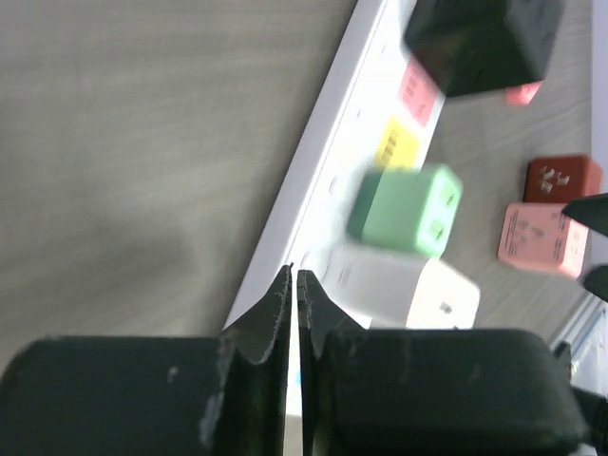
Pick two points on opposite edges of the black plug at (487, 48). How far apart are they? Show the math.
Real size ≈ 7.8 cm
Endpoints: (408, 48), (552, 48)
Apparent size = 552 - 408 = 144 px
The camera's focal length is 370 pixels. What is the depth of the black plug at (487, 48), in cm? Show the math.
Distance from the camera = focal length * real size / apparent size = 370 * 7.8 / 144 = 20.0 cm
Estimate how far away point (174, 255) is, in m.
0.17
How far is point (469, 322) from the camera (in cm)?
17.9
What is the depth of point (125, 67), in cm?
15.4
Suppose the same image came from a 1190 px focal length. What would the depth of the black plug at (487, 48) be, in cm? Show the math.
Distance from the camera = focal length * real size / apparent size = 1190 * 7.8 / 144 = 64.5 cm
